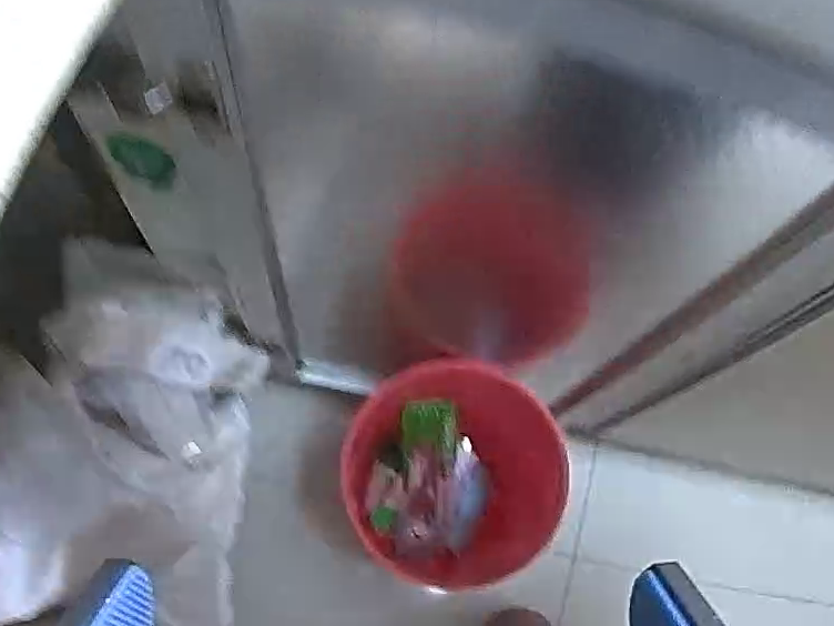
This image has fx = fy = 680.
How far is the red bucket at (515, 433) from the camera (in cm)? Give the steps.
Physical size ≈ 23.2 cm
Opposite edges: (358, 411), (549, 541)
Apparent size = √((549 - 358)² + (541 - 411)²) = 231 px
Depth = focal length × physical size / apparent size = 680 × 23.2 / 231 = 68.3 cm
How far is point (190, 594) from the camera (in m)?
0.672
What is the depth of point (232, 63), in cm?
28.0
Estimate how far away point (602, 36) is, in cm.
21.3
